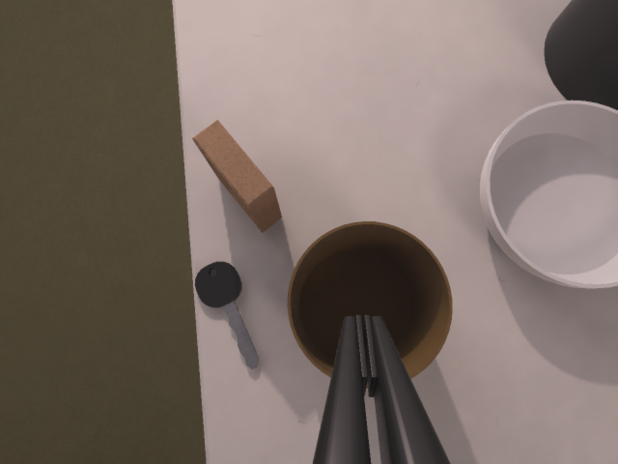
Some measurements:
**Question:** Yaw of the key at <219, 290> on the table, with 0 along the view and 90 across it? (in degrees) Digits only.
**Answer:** 25

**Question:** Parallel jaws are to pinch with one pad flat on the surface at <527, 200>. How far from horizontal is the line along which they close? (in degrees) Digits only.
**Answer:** 90

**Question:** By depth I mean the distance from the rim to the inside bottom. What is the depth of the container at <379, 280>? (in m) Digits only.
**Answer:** 0.050

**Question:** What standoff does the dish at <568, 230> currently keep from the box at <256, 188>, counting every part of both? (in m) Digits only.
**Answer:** 0.094

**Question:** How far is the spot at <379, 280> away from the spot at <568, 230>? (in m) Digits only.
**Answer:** 0.096

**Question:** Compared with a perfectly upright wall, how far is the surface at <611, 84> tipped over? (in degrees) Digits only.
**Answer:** 0

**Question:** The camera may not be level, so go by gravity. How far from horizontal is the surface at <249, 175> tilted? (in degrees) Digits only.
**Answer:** 0

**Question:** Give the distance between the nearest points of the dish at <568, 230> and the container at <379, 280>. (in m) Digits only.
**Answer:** 0.041

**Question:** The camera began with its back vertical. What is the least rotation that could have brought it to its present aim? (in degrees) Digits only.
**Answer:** 79

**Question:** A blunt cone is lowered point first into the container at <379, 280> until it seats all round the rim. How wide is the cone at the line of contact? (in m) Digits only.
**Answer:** 0.057

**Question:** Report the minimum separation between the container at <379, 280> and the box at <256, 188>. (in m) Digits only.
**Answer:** 0.027

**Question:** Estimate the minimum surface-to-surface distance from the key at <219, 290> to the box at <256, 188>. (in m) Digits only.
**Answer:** 0.022

